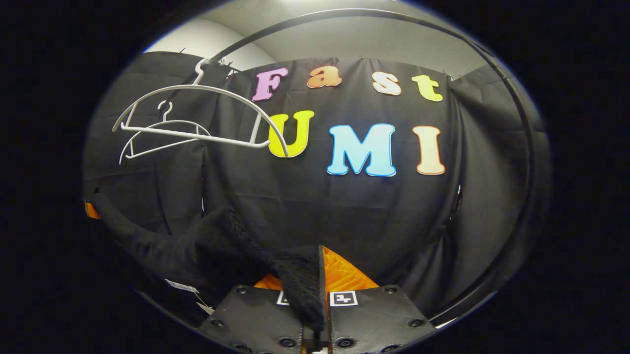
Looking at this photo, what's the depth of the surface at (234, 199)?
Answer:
around 945 mm
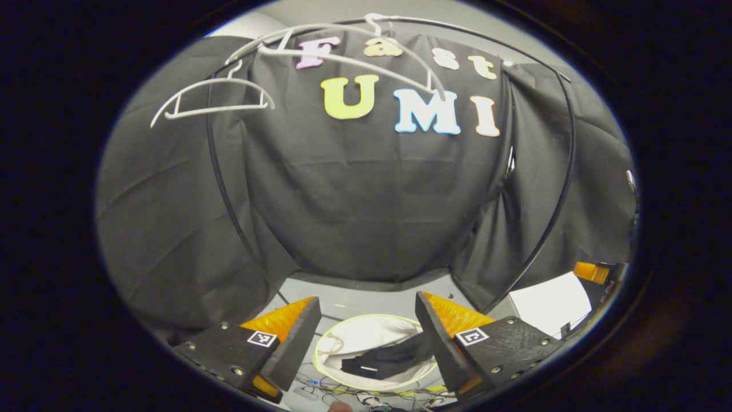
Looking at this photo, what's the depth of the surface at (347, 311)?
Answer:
around 990 mm
